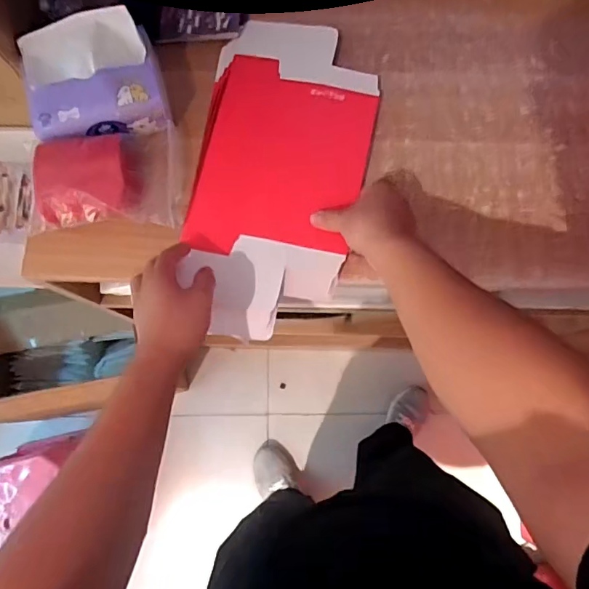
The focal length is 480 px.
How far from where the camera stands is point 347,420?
1265 millimetres

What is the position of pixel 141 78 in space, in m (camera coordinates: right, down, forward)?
(-0.158, -0.223, 0.491)

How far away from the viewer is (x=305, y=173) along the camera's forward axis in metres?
0.53

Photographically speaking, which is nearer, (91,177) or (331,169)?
(91,177)

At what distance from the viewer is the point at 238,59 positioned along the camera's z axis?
55.0 cm

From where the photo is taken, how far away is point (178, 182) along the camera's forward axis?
1.716 ft

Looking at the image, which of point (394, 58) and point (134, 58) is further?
point (394, 58)

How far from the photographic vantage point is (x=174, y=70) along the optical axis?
1.834 feet

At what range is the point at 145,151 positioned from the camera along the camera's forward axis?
1.687ft

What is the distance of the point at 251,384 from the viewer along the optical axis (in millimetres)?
1294

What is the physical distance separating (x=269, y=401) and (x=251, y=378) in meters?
0.08

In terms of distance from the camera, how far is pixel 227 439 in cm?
127.8

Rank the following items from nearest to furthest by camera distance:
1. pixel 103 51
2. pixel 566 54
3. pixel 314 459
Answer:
1. pixel 103 51
2. pixel 566 54
3. pixel 314 459

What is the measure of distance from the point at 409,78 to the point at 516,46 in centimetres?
13.0

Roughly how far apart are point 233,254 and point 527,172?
1.092 ft

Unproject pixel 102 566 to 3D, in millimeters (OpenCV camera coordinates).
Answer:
(-122, 173, 302)

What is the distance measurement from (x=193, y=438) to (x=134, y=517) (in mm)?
973

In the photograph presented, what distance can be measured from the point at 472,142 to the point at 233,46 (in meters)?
0.29

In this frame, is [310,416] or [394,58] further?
[310,416]

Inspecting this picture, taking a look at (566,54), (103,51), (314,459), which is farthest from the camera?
(314,459)

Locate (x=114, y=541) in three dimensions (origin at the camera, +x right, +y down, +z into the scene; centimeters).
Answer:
(-11.9, 16.3, 31.5)

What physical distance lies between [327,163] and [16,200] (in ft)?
1.30

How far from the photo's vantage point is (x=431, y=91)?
54.5 centimetres
